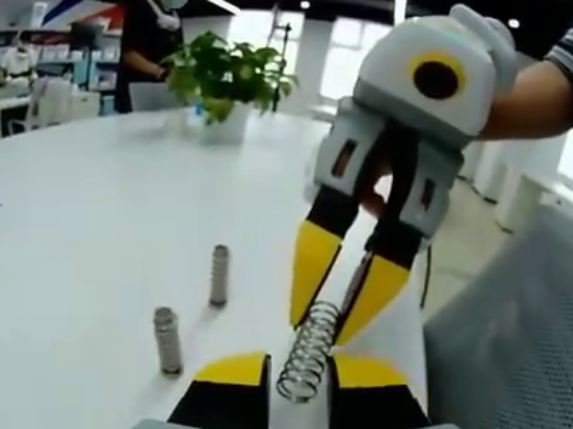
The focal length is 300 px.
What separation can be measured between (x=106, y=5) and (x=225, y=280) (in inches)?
215.67

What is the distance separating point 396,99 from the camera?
15.0 cm

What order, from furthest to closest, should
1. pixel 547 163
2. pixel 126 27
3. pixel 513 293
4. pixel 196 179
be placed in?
pixel 547 163 → pixel 126 27 → pixel 196 179 → pixel 513 293

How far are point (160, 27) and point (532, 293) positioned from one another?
1.582 meters

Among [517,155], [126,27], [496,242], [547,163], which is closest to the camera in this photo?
[126,27]

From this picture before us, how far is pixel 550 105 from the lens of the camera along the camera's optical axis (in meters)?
0.215

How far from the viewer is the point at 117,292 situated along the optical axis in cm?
24.0

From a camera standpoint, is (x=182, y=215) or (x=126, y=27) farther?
(x=126, y=27)

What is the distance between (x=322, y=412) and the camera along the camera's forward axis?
0.557ft

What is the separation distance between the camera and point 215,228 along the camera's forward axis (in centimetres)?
38.5

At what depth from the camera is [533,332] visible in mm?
154

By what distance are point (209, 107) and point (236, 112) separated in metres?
0.080

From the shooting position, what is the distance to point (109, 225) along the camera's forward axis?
0.342 metres

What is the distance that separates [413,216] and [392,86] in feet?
0.230

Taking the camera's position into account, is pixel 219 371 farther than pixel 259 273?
No

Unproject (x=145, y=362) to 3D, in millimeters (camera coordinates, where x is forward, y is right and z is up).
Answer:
(183, -103, -106)

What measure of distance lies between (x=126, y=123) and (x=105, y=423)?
1.092 m

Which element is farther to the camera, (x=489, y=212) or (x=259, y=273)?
(x=489, y=212)

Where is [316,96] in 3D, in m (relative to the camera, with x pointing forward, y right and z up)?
(4.522, 0.457, 1.864)

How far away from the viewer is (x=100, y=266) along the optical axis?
10.48 inches

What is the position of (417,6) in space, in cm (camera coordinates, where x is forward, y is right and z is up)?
(329.9, 183.7, 300.3)

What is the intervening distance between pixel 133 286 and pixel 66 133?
0.827 metres

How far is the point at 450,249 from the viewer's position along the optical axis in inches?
85.33
